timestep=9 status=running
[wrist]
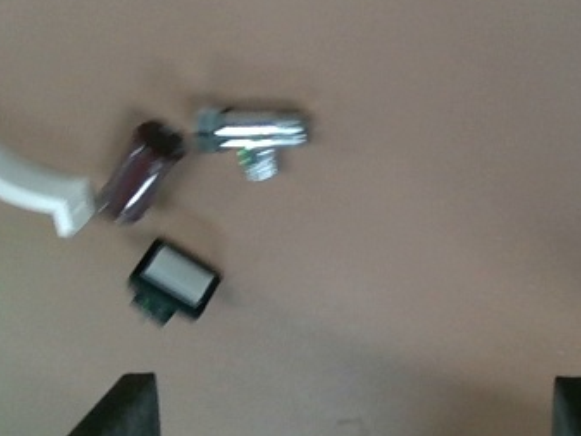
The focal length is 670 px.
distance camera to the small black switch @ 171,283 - 43.6 cm
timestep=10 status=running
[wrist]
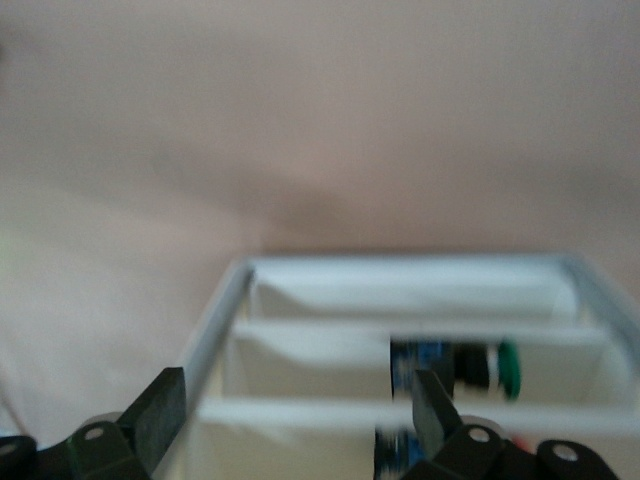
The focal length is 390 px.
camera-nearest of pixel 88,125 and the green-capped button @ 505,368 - the green-capped button @ 505,368
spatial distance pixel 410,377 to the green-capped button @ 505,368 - 5.6 cm
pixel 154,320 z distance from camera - 40.7 cm
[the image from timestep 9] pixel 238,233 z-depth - 42.8 cm
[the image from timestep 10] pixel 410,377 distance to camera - 24.1 cm
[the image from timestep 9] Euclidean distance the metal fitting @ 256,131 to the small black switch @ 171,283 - 13.0 cm
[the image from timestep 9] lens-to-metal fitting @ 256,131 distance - 35.4 cm
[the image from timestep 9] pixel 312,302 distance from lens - 44.8 cm
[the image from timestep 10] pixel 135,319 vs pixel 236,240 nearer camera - pixel 236,240
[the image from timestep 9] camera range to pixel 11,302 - 53.6 cm
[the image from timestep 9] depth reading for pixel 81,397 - 59.2 cm
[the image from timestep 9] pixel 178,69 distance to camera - 36.5 cm
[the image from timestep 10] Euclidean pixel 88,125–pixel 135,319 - 20.3 cm
